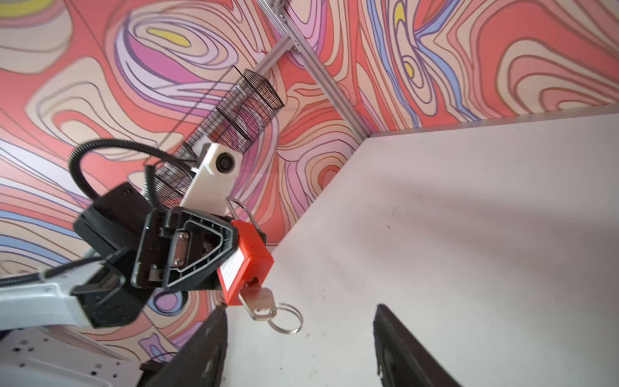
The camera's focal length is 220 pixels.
Is advancing the gripper 0.83 in enough to take its fingertips past the key at <260, 303>? Yes or no?
No

Would the gripper's fingertips need to travel more than 6 in in a straight line to reach the red padlock at <246, 262>? Yes or no?
No

If the goal is clearance from the key at <260, 303>, is the correct sideways move for the gripper right or left?
right

